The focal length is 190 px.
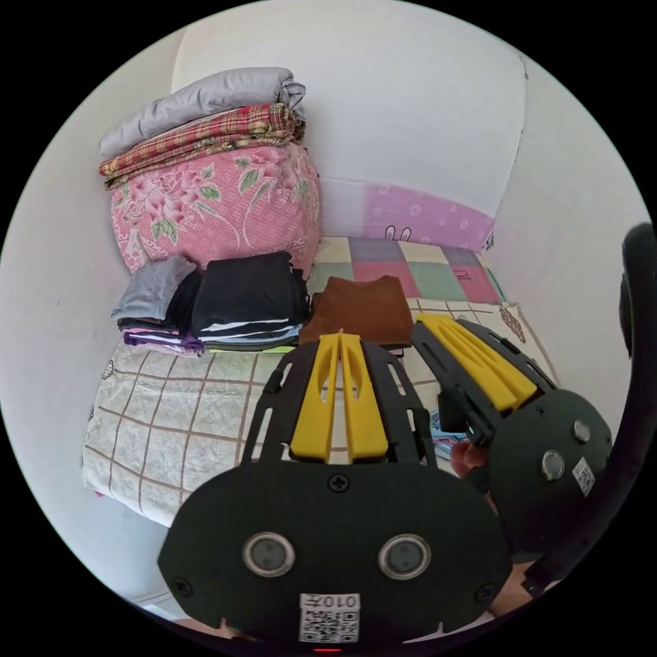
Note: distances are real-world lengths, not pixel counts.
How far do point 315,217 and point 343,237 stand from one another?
1.428ft

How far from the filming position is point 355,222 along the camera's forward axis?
1.34 metres

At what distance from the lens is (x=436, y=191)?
1.11 metres

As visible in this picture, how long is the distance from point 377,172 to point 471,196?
84.2cm

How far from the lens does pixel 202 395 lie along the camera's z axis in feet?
2.13

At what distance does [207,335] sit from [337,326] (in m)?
0.47

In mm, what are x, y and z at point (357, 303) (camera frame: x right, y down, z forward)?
(94, -117, 720)

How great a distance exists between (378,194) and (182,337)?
4.917 ft

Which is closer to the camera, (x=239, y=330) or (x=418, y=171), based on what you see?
(x=239, y=330)

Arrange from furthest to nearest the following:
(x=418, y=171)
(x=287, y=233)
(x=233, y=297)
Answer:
(x=418, y=171) > (x=287, y=233) > (x=233, y=297)

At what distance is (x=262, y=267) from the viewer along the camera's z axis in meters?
0.63

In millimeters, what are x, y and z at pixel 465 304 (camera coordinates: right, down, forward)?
(867, -197, 1071)

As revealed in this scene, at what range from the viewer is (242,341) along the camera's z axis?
679 millimetres

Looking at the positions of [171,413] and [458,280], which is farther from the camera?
[458,280]

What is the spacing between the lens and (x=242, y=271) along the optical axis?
2.027ft

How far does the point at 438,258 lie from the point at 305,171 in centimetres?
116.0

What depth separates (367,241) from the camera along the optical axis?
140.1cm

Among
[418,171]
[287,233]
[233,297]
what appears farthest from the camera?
[418,171]

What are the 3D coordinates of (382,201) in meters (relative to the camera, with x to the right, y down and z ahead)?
(0.375, -0.991, 1.202)

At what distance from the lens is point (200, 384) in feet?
2.23

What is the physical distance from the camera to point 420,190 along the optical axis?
1.11 metres

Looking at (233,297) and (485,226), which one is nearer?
(233,297)

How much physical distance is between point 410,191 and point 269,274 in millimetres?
1284
